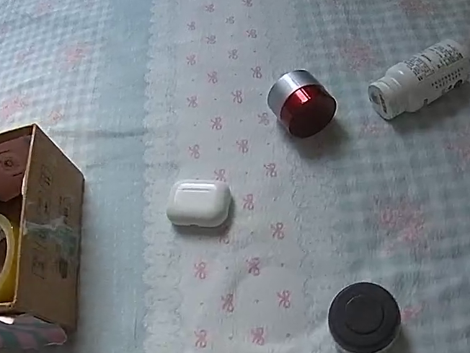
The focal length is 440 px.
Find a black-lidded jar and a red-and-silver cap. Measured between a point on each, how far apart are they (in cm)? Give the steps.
Black-lidded jar: at (365, 319), depth ≈ 31.5 cm
Red-and-silver cap: at (302, 102), depth ≈ 38.7 cm
Difference in the image plane ≈ 18.6 cm
Depth difference = 38.7 - 31.5 = 7.2 cm
Distance = √(difference in the image plane² + depth difference²) = √(18.6² + 7.2²) = 19.9 cm
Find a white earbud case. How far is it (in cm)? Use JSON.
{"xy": [200, 203], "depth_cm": 39.2}
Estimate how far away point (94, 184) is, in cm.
43.2
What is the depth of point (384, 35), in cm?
46.0
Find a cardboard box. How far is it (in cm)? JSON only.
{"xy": [55, 203], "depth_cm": 36.9}
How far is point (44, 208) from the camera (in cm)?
34.4
